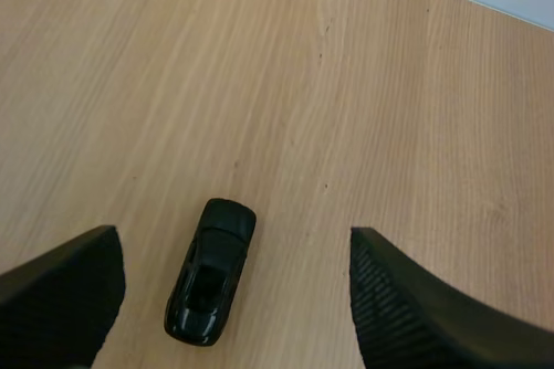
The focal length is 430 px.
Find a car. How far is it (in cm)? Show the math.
Position in the image: (212, 270)
Endpoints: (185, 341), (238, 203)
Apparent span = sqrt((238 - 185)^2 + (341 - 203)^2) = 148 px
Real span: about 6.6 cm
Depth = focal length * real span / apparent span = 430 * 6.6 / 148 = 19.2 cm
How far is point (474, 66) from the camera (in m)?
0.307
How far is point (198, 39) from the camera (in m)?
0.263
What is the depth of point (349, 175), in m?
0.251
